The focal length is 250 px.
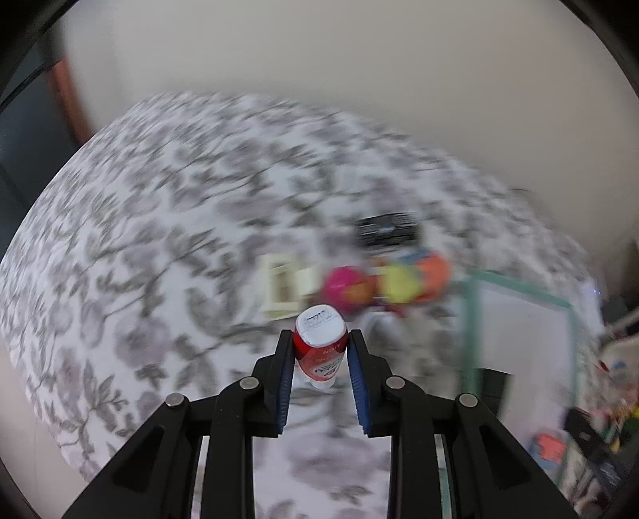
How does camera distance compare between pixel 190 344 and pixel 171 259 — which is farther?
pixel 171 259

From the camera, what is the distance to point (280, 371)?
84mm

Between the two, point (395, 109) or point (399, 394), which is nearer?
point (399, 394)

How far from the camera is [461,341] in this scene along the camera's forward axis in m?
0.218

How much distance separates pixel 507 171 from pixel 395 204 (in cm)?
31.2

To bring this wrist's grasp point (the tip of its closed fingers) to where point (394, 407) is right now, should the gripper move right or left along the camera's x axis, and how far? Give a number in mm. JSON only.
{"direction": "right", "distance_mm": 25}

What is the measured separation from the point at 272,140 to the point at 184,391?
344 mm

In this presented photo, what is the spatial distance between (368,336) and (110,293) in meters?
0.282

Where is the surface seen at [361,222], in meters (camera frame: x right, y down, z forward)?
(0.045, -0.055, 0.252)

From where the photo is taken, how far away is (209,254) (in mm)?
234

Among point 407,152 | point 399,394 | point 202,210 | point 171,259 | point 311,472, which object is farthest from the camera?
point 407,152

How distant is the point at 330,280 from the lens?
0.671 feet

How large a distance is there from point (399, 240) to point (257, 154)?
0.225 m

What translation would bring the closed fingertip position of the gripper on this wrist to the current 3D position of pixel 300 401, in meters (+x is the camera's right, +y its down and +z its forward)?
(-0.015, 0.071, 0.054)

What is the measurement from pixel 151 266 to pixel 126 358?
101 mm

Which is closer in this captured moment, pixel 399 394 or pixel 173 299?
pixel 399 394

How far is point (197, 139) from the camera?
32.5cm

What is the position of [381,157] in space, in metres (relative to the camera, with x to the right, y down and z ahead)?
(0.094, -0.174, 0.330)

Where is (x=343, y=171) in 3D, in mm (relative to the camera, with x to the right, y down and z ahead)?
(33, -136, 305)

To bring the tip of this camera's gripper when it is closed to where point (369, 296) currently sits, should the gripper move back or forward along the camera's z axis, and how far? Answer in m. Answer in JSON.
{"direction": "forward", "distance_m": 0.066}

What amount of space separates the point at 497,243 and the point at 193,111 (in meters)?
0.598

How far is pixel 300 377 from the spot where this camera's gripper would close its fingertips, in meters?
0.083

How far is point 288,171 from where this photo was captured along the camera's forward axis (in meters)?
0.297

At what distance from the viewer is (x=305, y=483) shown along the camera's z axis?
0.492 feet

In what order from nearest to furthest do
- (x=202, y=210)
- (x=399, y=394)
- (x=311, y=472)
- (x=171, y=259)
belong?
(x=399, y=394) → (x=311, y=472) → (x=171, y=259) → (x=202, y=210)

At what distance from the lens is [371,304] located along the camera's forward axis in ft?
0.662

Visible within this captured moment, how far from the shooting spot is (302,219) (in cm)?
26.1
